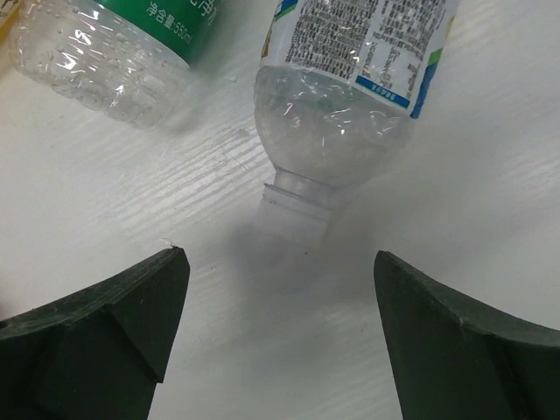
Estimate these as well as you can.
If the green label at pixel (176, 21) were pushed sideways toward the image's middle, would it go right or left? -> Right
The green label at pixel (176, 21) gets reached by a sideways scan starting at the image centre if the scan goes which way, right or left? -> Left
